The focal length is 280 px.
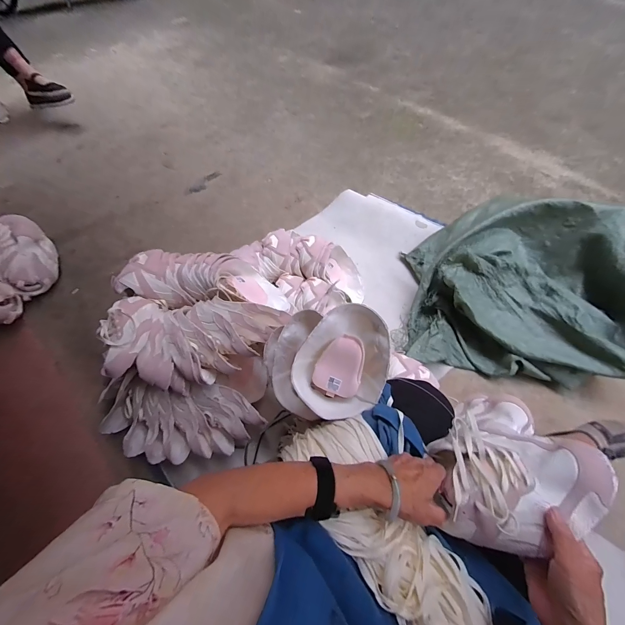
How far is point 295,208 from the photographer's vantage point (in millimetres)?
1260

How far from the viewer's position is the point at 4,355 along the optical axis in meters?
0.991

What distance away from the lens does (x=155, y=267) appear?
71.5 centimetres

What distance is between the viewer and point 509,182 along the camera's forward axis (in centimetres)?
135.3

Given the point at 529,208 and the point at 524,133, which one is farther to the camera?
the point at 524,133

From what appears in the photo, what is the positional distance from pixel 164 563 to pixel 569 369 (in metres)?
1.050

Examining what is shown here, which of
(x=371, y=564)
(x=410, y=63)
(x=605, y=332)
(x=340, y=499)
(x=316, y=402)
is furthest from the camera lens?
(x=410, y=63)

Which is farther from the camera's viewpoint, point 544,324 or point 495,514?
point 544,324

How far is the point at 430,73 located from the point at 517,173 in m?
1.126

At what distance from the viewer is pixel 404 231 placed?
3.691 feet

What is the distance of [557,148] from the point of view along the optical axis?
60.63 inches

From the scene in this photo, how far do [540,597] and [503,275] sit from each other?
76.6 centimetres

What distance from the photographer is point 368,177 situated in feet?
4.407

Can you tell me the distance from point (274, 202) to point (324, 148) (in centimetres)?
49.2

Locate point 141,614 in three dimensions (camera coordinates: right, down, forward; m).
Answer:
(-0.102, 0.181, 0.167)

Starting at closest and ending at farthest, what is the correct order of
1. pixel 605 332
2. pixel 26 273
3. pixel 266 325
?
pixel 266 325
pixel 605 332
pixel 26 273

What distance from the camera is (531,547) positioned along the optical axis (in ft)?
1.092

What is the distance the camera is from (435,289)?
0.925 metres

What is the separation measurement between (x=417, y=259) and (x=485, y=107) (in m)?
1.453

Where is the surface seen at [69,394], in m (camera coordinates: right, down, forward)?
(-0.963, 0.325, 1.106)

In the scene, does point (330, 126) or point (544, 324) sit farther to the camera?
point (330, 126)

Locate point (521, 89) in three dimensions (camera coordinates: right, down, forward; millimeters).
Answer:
(1391, -1485, 1858)

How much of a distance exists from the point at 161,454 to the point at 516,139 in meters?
2.178
